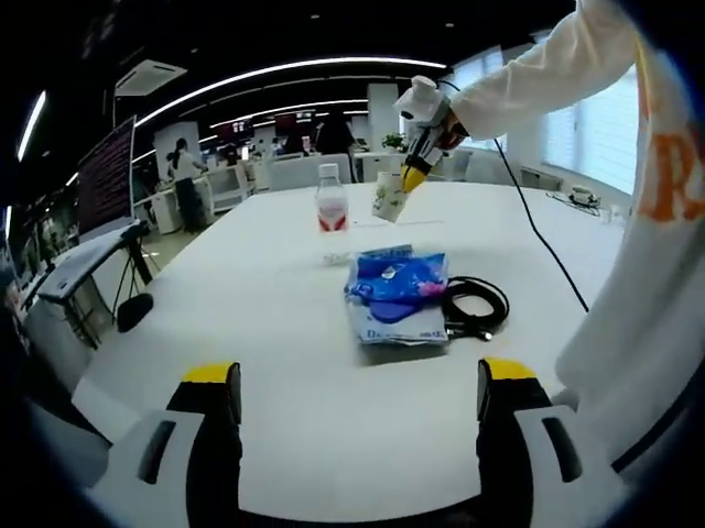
the paper cup near 390,197 physical width: 56 mm
measured depth of the paper cup near 390,197: 393 mm
